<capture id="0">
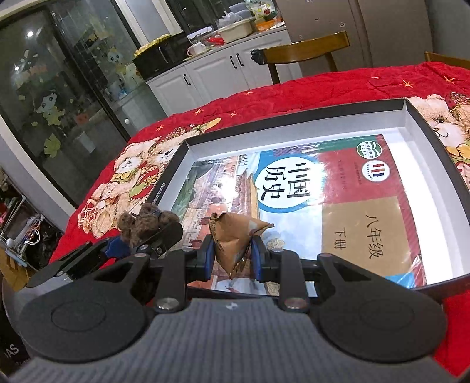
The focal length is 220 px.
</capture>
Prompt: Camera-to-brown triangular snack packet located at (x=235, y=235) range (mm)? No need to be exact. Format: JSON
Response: {"result_mm": 131}

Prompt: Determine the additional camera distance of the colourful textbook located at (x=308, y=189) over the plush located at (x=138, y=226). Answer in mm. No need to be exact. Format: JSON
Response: {"result_mm": 36}

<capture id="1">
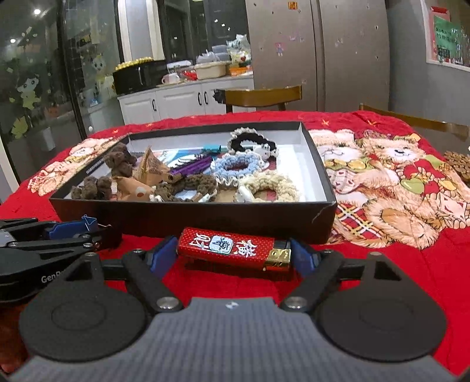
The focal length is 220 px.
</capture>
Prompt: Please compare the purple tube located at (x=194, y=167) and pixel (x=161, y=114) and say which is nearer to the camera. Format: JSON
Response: {"result": "purple tube located at (x=194, y=167)"}

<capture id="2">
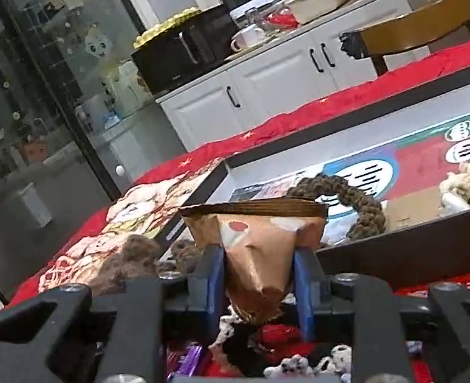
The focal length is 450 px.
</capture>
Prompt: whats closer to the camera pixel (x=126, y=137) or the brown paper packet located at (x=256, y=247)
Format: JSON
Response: {"result": "brown paper packet located at (x=256, y=247)"}

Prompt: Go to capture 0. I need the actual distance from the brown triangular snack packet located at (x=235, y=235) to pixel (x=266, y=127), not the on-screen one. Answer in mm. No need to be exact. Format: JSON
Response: {"result_mm": 185}

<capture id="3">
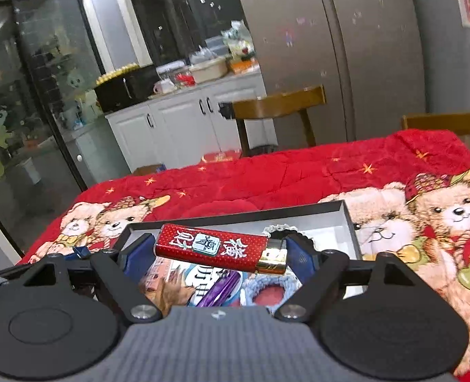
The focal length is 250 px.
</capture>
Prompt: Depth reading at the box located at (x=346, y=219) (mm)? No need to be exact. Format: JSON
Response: {"result_mm": 283}

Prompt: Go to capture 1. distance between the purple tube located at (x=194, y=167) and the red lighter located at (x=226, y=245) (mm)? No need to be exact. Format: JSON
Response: {"result_mm": 147}

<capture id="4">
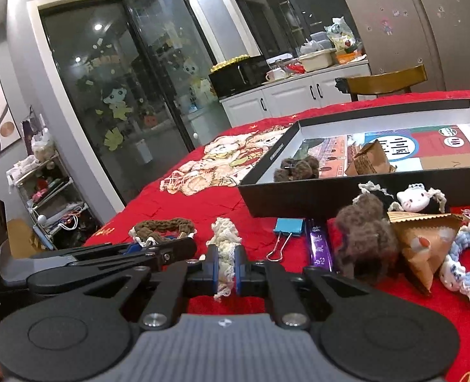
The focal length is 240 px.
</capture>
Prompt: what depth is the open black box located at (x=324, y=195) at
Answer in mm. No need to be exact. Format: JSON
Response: {"result_mm": 197}

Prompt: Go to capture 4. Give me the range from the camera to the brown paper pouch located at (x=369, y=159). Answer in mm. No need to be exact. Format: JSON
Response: {"result_mm": 190}

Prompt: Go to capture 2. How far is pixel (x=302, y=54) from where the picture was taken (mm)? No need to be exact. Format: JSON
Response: {"result_mm": 1850}

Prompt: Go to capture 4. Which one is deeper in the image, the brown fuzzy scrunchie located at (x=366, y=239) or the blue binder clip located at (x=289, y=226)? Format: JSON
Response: {"result": "blue binder clip"}

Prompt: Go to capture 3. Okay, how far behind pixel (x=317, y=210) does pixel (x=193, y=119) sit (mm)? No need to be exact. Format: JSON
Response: {"result_mm": 1470}

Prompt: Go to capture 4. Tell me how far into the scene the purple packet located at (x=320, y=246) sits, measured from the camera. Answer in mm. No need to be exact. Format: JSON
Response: {"result_mm": 175}

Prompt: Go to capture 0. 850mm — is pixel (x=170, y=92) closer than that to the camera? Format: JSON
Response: {"result": false}

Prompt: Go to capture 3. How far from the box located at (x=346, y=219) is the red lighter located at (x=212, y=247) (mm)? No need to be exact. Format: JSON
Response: {"result_mm": 208}

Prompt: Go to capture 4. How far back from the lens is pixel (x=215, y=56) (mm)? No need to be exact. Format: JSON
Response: {"result_mm": 2242}

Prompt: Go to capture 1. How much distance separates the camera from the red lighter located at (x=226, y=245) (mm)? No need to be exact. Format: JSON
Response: {"result_mm": 137}

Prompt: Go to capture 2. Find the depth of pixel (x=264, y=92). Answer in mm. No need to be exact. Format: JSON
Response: {"result_mm": 2014}

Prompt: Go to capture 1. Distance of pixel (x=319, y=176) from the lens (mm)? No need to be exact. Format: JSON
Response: {"result_mm": 202}

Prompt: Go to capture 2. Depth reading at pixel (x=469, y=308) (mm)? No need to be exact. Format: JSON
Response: {"result_mm": 79}

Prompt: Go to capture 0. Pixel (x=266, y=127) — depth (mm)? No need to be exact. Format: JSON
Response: {"result_mm": 277}

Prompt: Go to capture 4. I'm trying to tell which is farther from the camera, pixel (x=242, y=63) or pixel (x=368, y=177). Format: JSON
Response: {"result": "pixel (x=242, y=63)"}

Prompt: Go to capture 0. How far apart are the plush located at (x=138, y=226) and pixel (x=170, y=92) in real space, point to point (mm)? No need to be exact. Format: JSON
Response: {"result_mm": 1972}

